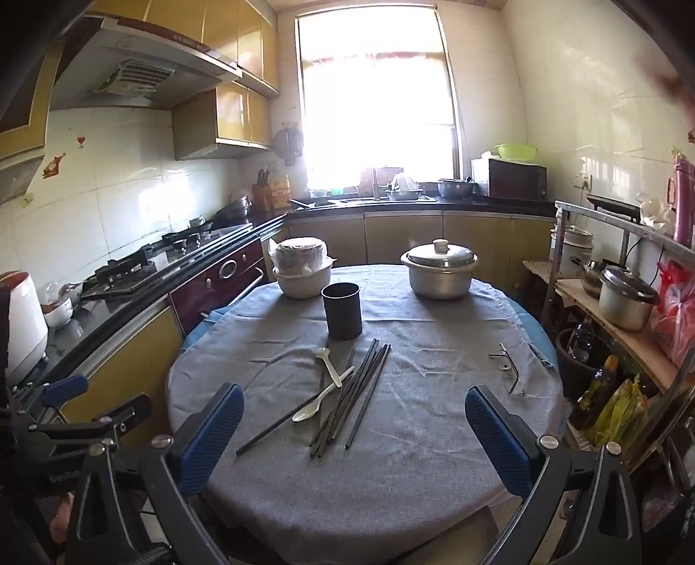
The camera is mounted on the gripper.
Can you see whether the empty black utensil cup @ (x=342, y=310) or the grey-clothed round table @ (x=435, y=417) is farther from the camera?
The empty black utensil cup.
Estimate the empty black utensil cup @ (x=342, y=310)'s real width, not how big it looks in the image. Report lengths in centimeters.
7.4 cm.
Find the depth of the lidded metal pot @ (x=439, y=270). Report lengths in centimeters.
63.5 cm.
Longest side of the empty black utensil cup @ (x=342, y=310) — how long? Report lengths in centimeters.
12.7 cm.
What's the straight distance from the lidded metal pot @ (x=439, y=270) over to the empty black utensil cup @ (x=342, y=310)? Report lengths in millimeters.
273 mm.
